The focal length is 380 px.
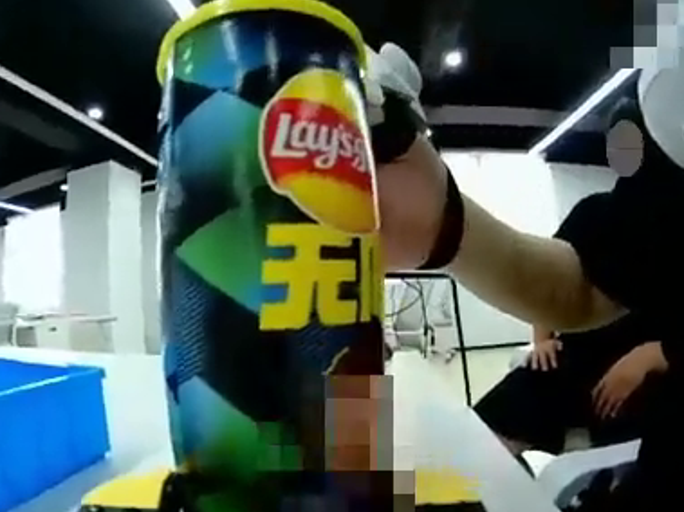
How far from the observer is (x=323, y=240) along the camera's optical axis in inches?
3.26

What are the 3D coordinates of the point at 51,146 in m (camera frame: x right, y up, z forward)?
(-3.432, 1.451, 3.492)

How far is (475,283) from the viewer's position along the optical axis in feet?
1.006

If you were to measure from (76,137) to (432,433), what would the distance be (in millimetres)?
4754

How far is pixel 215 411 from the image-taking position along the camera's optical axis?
7.5 cm

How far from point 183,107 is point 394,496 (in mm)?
112

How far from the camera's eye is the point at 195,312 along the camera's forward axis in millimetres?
78

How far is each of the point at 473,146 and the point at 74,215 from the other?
5494mm

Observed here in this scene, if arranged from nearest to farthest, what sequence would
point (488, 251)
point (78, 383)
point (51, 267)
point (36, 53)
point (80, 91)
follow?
point (78, 383), point (488, 251), point (36, 53), point (80, 91), point (51, 267)

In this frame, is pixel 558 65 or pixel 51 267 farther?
pixel 51 267

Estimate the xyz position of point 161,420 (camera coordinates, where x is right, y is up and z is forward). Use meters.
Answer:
(-0.183, -0.170, 0.333)

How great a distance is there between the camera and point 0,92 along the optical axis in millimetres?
2206

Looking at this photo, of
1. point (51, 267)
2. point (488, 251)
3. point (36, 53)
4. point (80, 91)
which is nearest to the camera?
point (488, 251)

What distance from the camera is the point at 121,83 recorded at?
2.901m

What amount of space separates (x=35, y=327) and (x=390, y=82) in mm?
3032

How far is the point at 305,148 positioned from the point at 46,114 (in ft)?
14.179

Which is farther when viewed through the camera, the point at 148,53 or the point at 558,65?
the point at 558,65

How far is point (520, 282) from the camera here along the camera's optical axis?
0.313 m

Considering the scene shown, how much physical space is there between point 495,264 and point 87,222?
479.1cm

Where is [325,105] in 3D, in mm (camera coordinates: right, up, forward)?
(-3, 37, 88)

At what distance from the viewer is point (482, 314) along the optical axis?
4.750 meters

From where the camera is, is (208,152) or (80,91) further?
(80,91)

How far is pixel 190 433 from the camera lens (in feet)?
0.249
